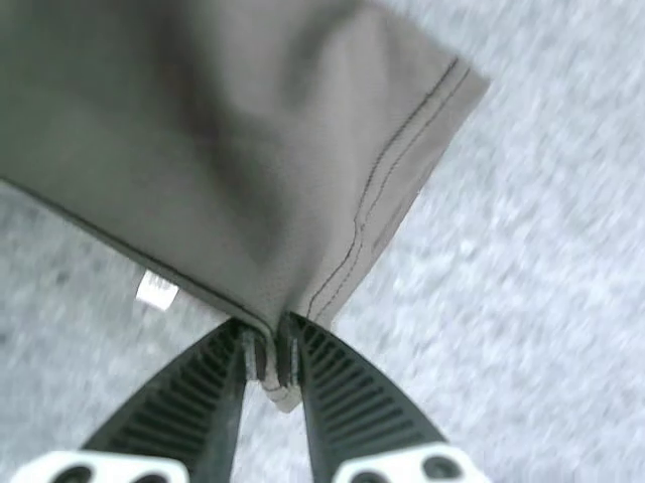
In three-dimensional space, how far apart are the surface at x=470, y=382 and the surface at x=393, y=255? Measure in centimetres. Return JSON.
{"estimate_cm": 7.2}
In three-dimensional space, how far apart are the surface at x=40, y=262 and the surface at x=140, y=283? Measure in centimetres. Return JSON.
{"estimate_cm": 4.2}
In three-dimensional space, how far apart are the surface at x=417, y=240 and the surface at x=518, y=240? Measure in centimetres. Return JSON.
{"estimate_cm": 4.8}
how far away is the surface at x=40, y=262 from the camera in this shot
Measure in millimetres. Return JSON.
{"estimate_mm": 198}
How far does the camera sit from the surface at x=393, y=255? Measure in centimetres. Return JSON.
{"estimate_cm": 20.5}
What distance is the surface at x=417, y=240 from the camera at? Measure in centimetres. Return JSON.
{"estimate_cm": 20.5}
